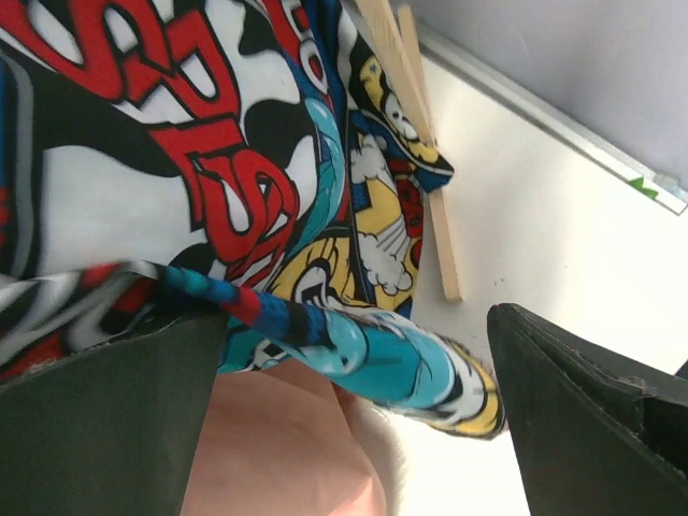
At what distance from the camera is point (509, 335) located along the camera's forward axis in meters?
0.13

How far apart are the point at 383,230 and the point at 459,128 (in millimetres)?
117

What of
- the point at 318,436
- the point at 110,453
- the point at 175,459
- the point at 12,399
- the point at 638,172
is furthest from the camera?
the point at 638,172

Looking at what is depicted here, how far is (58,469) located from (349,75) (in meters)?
0.30

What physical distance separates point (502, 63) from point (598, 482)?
402 mm

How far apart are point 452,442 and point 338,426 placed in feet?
0.30

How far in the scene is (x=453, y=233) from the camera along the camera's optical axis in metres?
0.38

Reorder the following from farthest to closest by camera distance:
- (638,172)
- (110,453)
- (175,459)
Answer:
(638,172), (175,459), (110,453)

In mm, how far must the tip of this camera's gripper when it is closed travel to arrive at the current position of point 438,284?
238

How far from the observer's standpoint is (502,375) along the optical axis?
13.5cm

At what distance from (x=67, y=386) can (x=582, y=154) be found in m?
0.38

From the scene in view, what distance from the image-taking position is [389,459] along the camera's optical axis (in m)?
0.36

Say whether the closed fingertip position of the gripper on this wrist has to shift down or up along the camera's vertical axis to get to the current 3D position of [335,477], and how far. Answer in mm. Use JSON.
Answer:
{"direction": "down", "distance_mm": 123}

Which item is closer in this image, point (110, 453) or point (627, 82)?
point (110, 453)

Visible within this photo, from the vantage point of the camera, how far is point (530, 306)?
0.35 metres

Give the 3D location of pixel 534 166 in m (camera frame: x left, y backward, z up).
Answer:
(-0.155, -0.369, 0.075)

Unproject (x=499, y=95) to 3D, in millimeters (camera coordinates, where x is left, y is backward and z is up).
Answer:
(-136, -398, 142)

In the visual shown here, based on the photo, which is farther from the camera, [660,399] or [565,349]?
[565,349]

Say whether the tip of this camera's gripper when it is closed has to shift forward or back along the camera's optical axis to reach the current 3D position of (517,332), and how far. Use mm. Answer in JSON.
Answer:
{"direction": "back", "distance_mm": 28}

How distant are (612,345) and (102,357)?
0.34m

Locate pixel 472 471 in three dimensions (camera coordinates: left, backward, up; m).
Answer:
(-0.095, -0.337, -0.157)

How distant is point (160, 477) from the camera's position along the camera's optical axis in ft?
0.34

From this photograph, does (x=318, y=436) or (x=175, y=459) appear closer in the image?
(x=175, y=459)

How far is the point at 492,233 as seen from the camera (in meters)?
0.37

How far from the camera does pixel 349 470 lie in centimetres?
30.8

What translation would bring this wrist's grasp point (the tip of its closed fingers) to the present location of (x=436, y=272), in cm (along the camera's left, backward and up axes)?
(-7.3, -22.9, 0.6)

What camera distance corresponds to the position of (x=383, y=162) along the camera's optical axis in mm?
359
